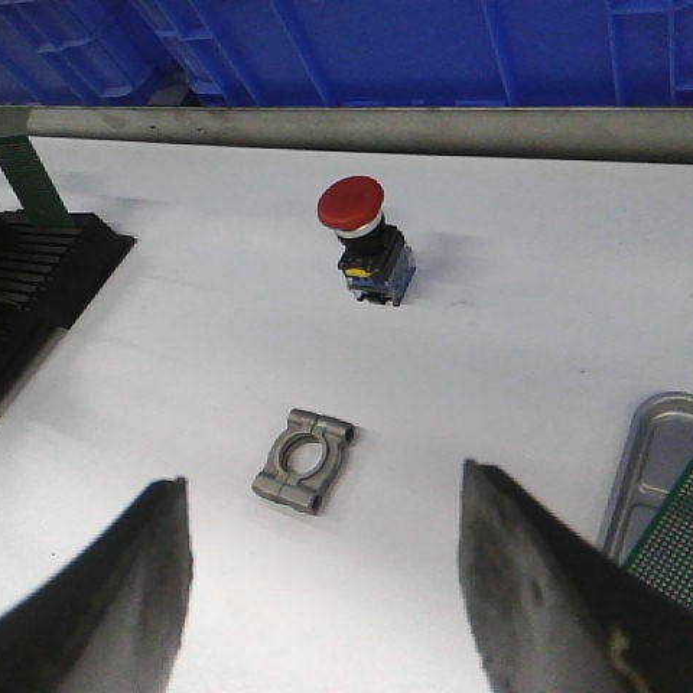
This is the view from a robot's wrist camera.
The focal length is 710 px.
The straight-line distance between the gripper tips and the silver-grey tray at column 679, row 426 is 267 mm.
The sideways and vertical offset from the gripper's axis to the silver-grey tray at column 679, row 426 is 164 mm right and 85 mm down.
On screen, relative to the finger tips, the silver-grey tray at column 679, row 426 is higher.
